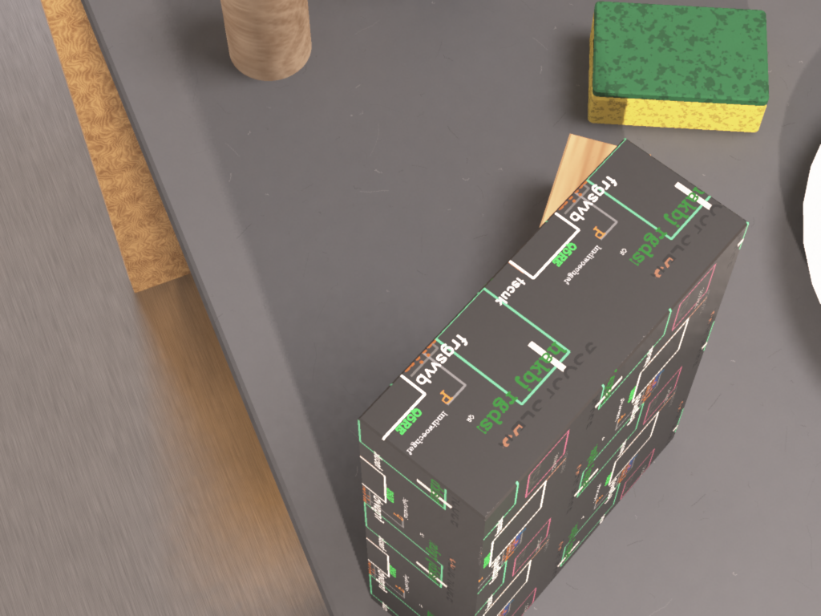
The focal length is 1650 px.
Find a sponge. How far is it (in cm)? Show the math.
Location: (677, 66)
Endpoints: (589, 61), (767, 71)
Apparent size = √((767 - 589)² + (71 - 61)²) = 178 px
Actual size ≈ 9.3 cm
Distance = focal length · actual size / apparent size = 1650 · 9.3 / 178 = 86.2 cm
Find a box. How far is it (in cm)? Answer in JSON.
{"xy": [544, 395], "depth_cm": 58.8}
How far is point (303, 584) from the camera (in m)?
1.56
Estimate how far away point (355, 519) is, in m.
0.79
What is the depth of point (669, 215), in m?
0.62
